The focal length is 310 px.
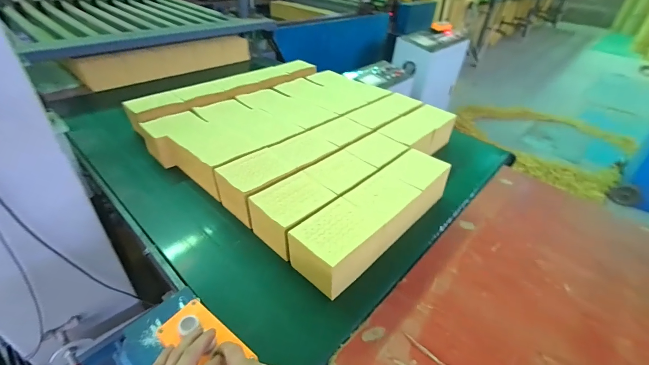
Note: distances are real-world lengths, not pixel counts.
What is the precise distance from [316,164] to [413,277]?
34.1 cm

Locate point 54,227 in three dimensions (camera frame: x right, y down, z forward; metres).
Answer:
(-0.667, 0.112, 0.754)

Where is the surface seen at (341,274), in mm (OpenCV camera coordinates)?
(31, 174, 593)

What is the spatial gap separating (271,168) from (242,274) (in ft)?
0.817

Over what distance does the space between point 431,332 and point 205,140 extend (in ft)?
2.275

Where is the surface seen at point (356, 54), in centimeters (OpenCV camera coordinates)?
(25.9, -105.7, 257.8)

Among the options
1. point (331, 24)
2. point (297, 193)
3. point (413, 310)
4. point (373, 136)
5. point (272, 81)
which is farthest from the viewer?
point (331, 24)

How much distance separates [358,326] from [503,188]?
2.101ft

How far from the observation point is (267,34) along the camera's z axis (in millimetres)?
1853

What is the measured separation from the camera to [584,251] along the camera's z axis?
0.773 metres

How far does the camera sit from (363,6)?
2418mm

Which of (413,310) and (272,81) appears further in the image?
(272,81)

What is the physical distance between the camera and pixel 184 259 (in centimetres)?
66.0

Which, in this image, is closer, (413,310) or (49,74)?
(413,310)

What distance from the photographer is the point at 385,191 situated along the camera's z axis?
72.4cm

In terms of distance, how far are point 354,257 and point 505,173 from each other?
0.698 meters

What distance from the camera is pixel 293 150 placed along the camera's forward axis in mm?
821

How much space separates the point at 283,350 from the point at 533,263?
587 mm

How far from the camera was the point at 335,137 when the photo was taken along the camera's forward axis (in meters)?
0.889

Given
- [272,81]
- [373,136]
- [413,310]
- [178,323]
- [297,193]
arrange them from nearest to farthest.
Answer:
[178,323] < [413,310] < [297,193] < [373,136] < [272,81]

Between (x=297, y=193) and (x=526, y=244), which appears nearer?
(x=297, y=193)

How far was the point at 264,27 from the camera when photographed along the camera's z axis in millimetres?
1722

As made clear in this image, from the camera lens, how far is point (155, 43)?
142.5 centimetres
